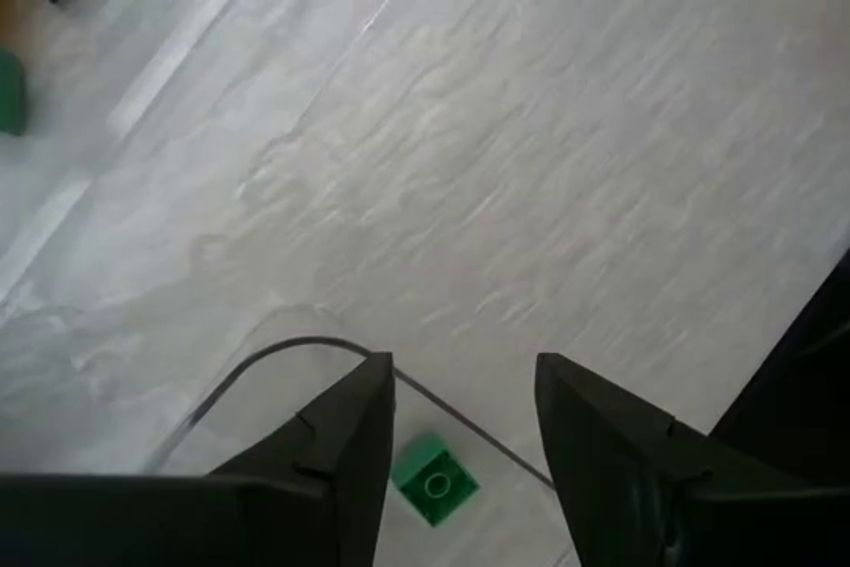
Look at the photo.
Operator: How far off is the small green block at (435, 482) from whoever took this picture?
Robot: 27.6 cm
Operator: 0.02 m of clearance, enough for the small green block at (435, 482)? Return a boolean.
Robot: false
